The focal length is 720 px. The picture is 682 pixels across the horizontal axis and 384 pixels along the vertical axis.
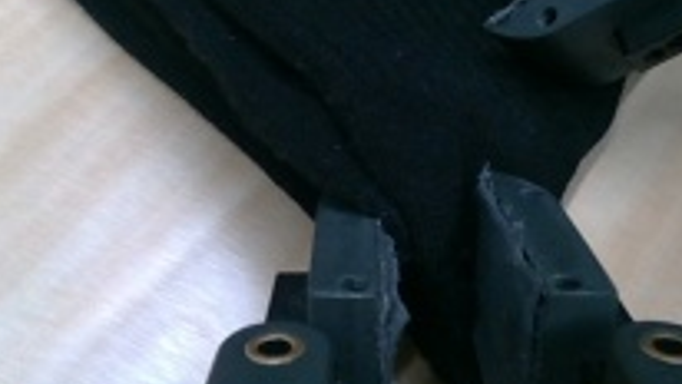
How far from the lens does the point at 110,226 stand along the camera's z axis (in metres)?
0.116

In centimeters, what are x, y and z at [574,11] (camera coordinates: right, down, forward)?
(3.7, -2.8, 11.2)

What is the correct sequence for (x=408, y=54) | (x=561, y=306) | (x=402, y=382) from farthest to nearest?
(x=408, y=54), (x=402, y=382), (x=561, y=306)

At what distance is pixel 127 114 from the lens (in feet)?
0.412

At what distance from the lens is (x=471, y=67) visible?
0.117 m

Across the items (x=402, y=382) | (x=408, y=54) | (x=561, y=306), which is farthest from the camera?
(x=408, y=54)

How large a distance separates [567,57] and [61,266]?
0.087 m

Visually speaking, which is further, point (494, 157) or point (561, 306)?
point (494, 157)

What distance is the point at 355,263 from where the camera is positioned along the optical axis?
8.0cm

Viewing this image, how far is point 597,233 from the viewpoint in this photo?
126 mm

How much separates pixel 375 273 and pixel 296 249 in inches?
1.30

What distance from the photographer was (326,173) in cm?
9.9

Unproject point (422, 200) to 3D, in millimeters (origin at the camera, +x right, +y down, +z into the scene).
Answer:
(11, 1, 98)

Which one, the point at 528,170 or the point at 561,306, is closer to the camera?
the point at 561,306

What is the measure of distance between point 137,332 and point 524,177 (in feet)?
0.208

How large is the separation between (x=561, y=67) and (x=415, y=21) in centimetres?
2.6

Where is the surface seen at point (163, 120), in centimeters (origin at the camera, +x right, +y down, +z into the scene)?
(-3.0, -1.2, 12.2)

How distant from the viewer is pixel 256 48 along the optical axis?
114 millimetres

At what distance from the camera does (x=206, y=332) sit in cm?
11.0

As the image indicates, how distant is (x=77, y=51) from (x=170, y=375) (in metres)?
0.061

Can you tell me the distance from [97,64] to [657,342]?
0.336 ft

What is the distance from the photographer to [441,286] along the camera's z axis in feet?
0.309

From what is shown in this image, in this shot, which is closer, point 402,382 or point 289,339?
point 289,339
